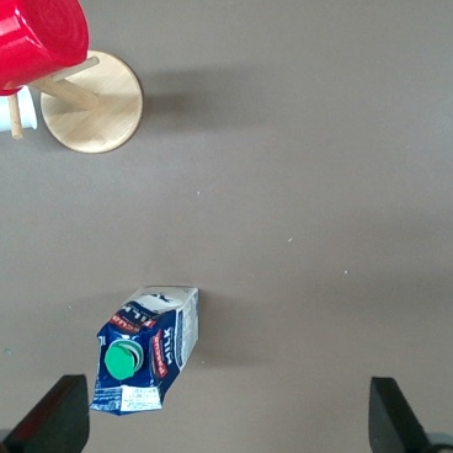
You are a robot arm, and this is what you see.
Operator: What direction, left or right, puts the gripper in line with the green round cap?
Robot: Easy: left.
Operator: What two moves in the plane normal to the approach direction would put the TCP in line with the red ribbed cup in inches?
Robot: Move 5.7 inches to the left and 6.9 inches up.
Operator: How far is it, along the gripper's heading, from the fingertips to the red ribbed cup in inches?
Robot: Still 5.8 inches.
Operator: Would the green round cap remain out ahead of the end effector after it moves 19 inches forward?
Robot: no
